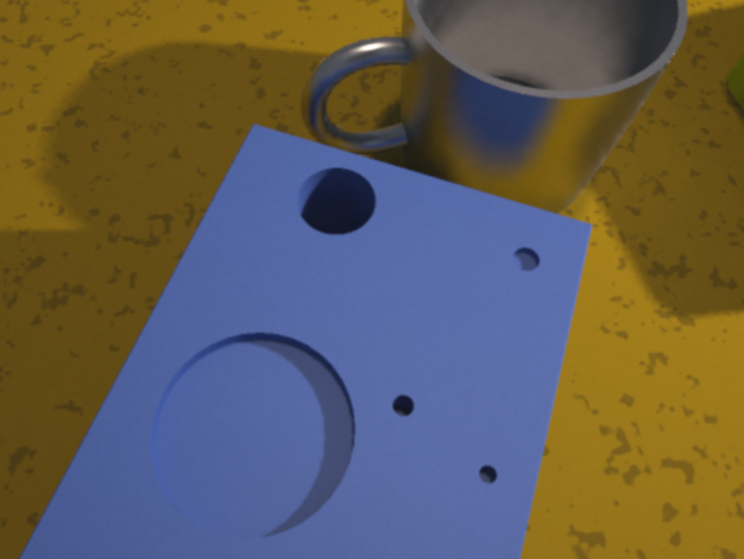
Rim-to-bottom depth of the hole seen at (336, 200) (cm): 3.9
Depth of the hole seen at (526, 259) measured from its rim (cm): 0.3
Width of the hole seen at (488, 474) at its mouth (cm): 0.5
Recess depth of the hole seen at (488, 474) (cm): 0.6
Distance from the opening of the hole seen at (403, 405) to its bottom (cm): 1.1
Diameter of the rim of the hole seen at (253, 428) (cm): 5.4
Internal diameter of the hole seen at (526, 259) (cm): 0.8
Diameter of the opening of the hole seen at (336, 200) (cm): 2.5
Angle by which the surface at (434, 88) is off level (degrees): 88
